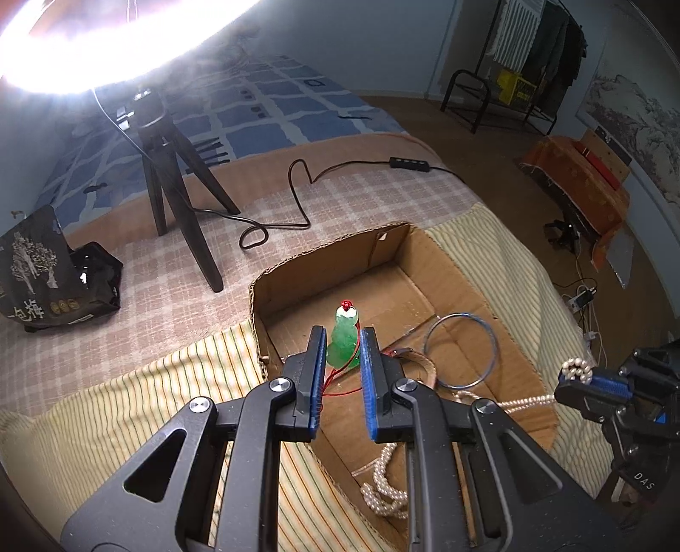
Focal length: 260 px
1. Nearer to camera: the surface at (467, 88), or the surface at (324, 279)? Format: JSON
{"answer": "surface at (324, 279)"}
2. How far does the camera sit from the surface at (349, 274) in cm? Format: JSON
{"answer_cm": 25.8}
3. What is the distance between the camera and the surface at (372, 262) in cm? Format: JSON
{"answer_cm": 26.4}
4. How far is the surface at (284, 334) from where the picture was taken in cm? Format: JSON
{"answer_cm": 22.5}
5. Which is further into the scene, the surface at (392, 154) or the surface at (137, 277)? Format: JSON
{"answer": "surface at (392, 154)"}
